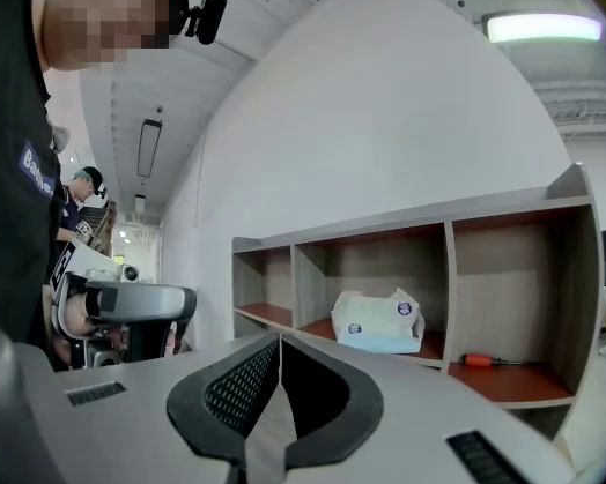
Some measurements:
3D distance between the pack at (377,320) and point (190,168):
240.8 cm
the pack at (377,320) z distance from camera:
27.2 cm
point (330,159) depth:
52.4 cm
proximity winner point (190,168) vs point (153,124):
point (153,124)
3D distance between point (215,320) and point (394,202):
115.3 cm
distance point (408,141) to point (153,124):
196.7 cm
